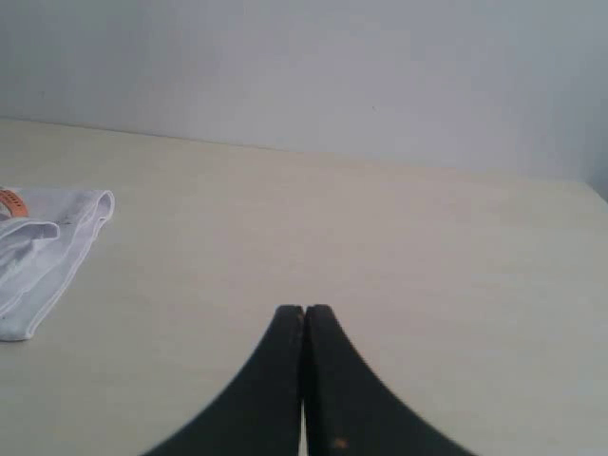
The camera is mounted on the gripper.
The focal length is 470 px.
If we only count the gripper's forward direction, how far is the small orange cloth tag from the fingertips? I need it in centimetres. 33.2 cm.
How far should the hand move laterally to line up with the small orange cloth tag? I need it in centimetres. 27.1 cm left.
